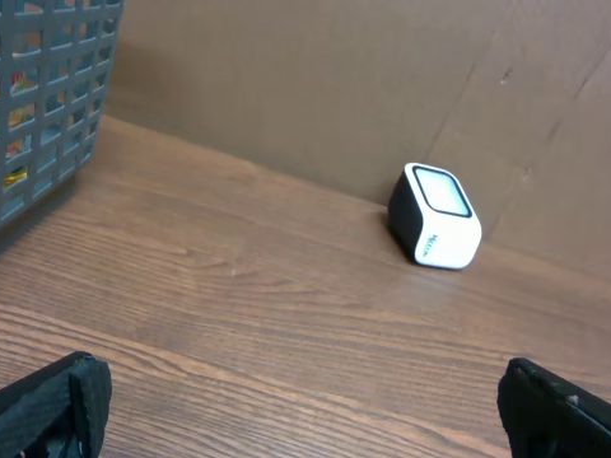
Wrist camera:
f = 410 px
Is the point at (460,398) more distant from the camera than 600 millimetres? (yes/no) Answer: no
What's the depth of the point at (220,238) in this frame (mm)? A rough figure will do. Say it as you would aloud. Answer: four hundred twenty-nine millimetres
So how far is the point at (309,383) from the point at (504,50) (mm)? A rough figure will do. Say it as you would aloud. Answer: four hundred eighty millimetres
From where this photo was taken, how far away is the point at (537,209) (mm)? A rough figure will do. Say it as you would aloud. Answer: six hundred thirty millimetres
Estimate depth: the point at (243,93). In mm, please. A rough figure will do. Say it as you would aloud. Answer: five hundred eighty-six millimetres
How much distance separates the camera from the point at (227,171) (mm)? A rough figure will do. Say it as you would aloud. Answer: five hundred sixty-five millimetres
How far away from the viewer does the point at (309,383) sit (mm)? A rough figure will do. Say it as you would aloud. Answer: three hundred eight millimetres
